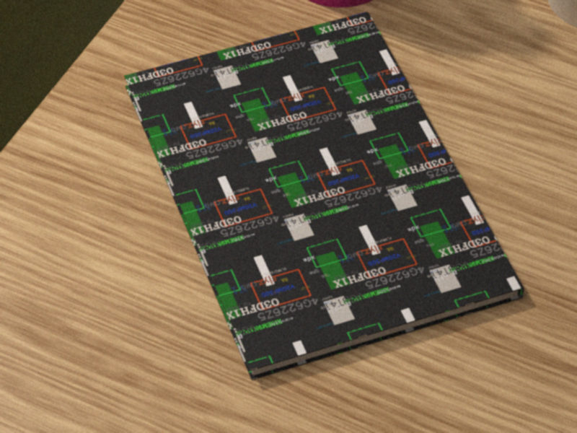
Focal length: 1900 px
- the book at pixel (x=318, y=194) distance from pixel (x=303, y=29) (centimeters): 12.5
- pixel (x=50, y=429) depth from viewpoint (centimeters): 92.3
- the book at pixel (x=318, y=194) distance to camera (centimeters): 100.6
